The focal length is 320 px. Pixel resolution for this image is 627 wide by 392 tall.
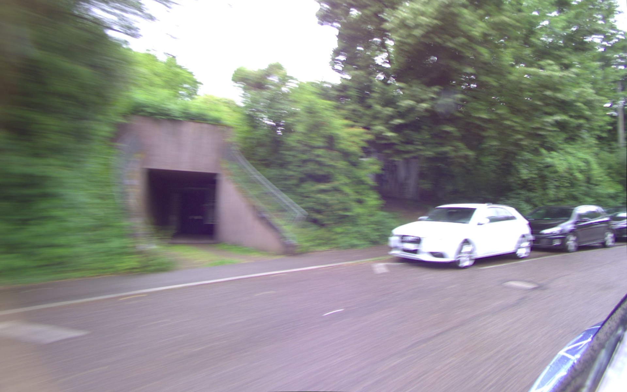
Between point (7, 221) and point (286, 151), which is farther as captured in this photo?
point (286, 151)

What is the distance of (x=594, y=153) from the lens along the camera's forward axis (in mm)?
19104

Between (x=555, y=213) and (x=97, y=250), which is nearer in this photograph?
(x=97, y=250)

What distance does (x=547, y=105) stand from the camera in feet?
35.0

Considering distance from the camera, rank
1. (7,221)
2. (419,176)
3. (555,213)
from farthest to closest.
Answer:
(419,176), (555,213), (7,221)

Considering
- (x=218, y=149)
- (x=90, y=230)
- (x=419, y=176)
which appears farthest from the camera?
(x=419, y=176)

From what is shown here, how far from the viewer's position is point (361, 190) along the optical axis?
1155 centimetres

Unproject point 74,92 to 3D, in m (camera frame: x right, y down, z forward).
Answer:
(-4.10, -1.67, 5.66)

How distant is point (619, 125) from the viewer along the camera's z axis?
24878mm

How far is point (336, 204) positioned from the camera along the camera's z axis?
10.1 m

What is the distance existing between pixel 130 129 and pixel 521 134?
16.1m

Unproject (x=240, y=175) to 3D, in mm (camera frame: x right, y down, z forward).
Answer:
(-3038, -707, 14291)

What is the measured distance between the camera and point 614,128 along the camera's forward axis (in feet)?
83.3

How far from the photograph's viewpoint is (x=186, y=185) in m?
21.6

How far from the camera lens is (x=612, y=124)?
24.7m

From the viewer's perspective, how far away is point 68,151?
635cm

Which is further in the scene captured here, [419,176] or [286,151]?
[419,176]

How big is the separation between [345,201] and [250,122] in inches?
188

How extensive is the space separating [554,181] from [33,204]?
21.1 metres

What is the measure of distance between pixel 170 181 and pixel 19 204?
15346 mm

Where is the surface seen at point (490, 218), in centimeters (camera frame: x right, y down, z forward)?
(446, 63, 799)

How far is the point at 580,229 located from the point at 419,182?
10.9 m

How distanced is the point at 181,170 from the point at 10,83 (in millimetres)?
10345
